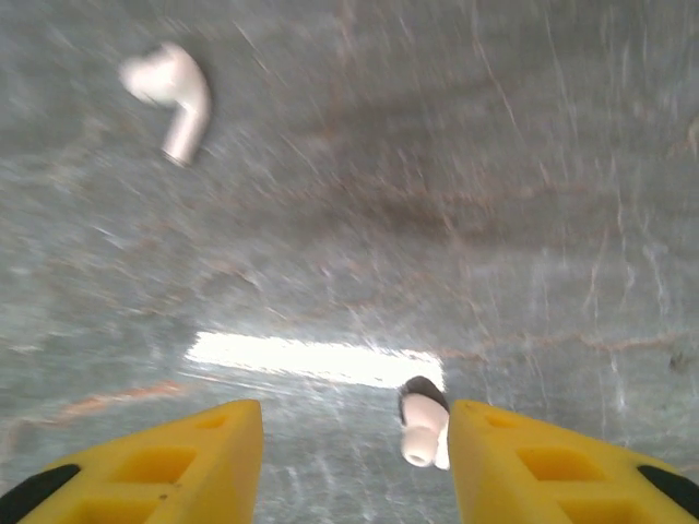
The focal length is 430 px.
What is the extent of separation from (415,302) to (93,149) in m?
0.119

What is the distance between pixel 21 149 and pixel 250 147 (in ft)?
0.259

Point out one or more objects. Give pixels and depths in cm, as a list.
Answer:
- table [513, 165]: 13.2 cm

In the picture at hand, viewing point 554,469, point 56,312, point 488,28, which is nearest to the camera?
point 554,469

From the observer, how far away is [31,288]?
15.5 cm

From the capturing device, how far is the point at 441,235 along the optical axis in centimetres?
13.9

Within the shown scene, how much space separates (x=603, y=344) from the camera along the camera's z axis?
14.5 cm

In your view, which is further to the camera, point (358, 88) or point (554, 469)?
point (358, 88)

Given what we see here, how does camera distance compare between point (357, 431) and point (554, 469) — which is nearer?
point (554, 469)

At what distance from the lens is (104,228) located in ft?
0.482

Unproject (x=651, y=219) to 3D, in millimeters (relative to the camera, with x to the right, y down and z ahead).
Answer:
(94, -12, 133)

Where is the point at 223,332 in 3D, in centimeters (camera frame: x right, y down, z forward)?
(-4.7, 2.7, 15.4)

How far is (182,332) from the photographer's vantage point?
0.509ft

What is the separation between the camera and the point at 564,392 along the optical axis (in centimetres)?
15.0

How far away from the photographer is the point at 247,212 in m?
0.142

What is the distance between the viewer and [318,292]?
14.7 centimetres

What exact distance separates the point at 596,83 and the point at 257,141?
0.104m

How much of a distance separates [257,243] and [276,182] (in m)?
0.022
